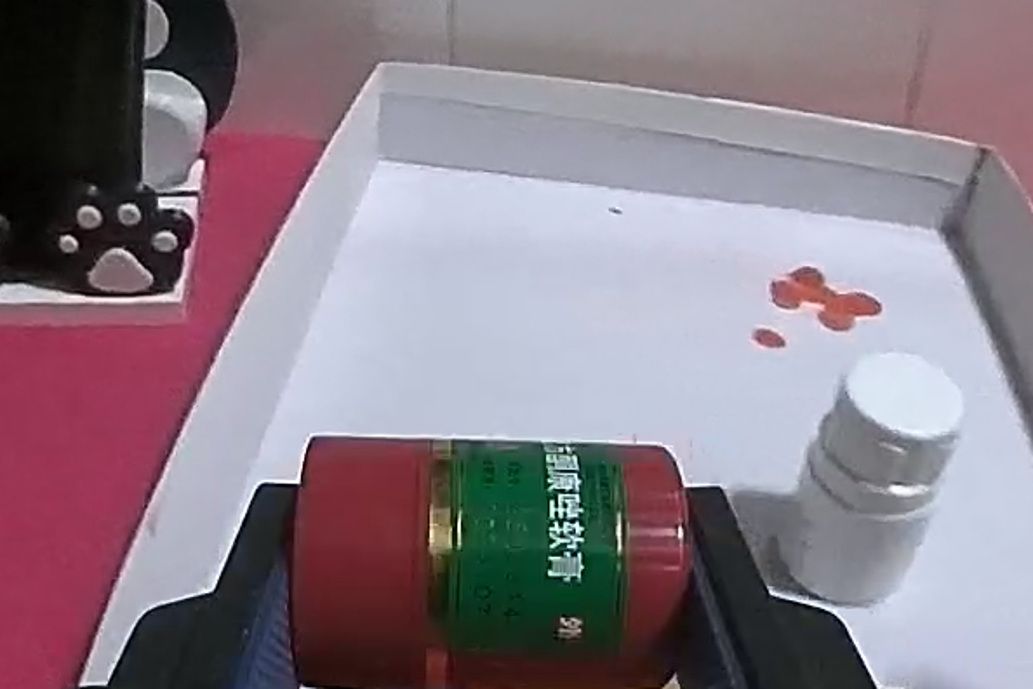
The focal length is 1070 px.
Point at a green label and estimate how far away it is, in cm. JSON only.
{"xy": [531, 573], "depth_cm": 10.1}
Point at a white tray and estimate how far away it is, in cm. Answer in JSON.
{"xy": [501, 251], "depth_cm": 38.3}
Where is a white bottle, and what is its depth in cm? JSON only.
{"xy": [879, 456], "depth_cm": 23.0}
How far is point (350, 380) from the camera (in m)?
0.321
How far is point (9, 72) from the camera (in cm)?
33.0
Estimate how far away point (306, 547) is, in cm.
10.2
